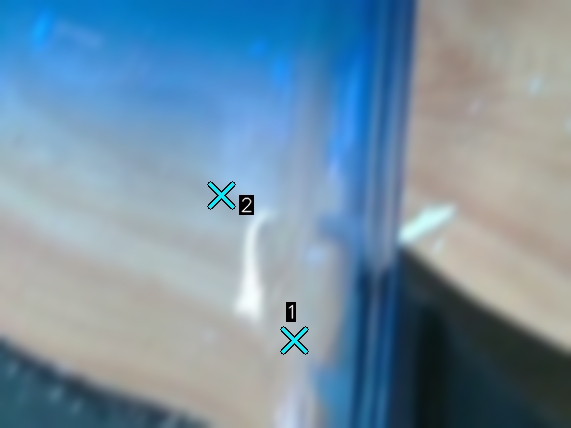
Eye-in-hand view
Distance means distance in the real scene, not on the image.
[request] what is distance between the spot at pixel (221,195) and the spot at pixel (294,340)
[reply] around 0.019 m
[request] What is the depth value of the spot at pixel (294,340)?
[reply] around 0.115 m
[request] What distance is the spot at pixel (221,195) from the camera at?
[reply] around 0.113 m
